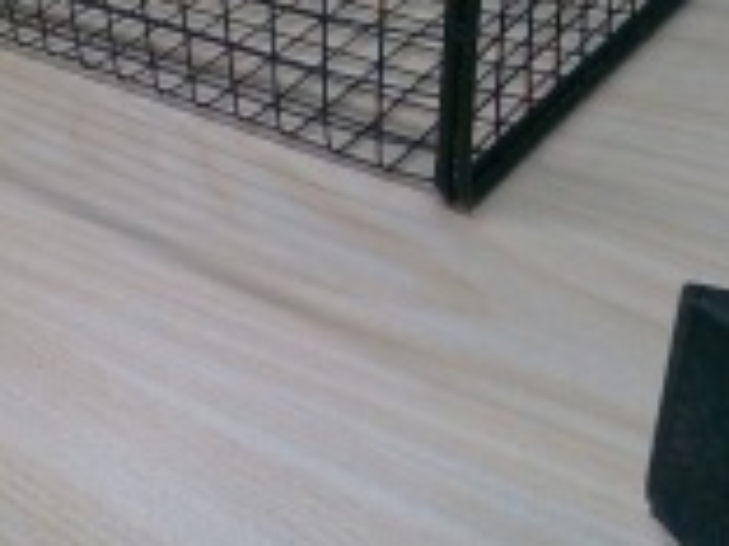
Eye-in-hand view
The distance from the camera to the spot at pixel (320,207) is 220 millimetres.
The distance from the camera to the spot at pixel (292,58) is 269 millimetres.
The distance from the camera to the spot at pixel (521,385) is 181 millimetres.
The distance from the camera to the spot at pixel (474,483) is 164 millimetres.
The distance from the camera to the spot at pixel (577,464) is 168 millimetres.
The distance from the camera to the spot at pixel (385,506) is 160 millimetres.
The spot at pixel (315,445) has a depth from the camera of 169 millimetres.
